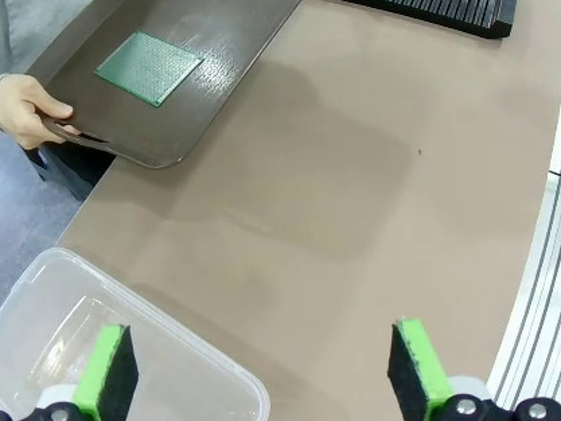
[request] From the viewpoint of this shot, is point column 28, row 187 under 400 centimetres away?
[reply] Yes
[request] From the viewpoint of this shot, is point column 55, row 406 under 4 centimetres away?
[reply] No
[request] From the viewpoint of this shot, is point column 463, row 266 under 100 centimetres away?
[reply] Yes
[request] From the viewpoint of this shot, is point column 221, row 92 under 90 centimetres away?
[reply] Yes
